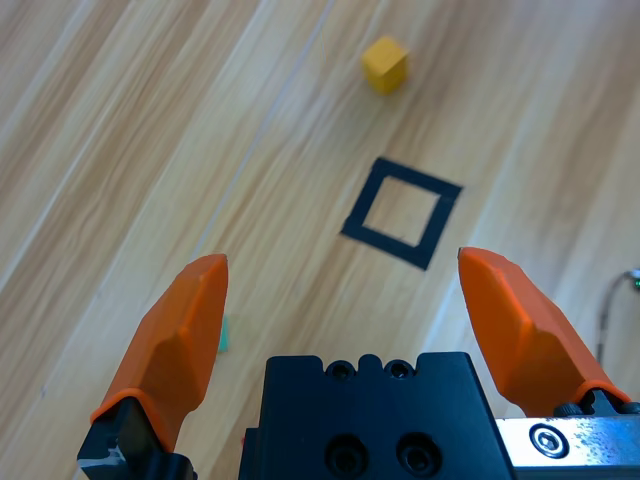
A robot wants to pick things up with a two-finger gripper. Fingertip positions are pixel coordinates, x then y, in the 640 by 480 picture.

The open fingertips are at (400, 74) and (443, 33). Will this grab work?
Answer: No

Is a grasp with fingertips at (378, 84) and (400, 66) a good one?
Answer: No

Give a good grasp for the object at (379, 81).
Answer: [[359, 93], [407, 48]]

